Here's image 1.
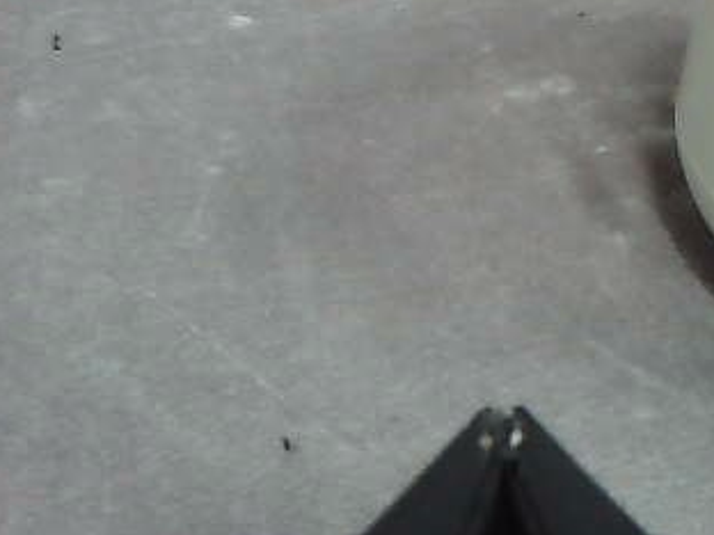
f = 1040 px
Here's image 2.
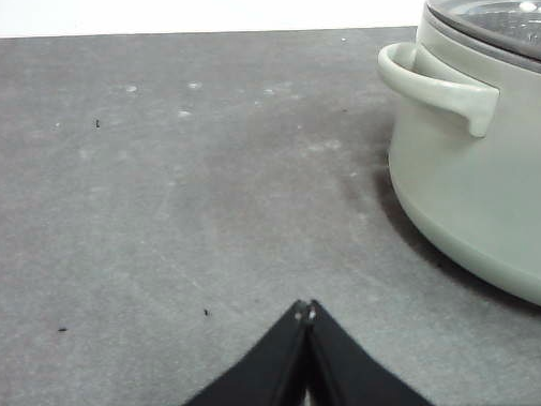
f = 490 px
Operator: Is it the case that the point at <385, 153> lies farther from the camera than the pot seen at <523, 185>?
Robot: yes
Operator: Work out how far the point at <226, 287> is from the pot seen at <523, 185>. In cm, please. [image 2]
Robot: roughly 16.7cm
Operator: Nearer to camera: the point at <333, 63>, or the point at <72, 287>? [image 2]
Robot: the point at <72, 287>
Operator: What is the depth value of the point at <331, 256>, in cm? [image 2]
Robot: roughly 30.7cm
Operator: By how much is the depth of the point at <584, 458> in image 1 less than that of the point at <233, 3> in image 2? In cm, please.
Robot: 43.9cm
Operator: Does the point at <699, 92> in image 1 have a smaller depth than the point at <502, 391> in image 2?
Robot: no
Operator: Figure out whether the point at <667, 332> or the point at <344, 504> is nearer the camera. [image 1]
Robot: the point at <344, 504>
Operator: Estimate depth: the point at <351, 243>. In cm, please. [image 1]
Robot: roughly 34.2cm
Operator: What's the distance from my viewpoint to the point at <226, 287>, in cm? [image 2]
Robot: roughly 28.4cm
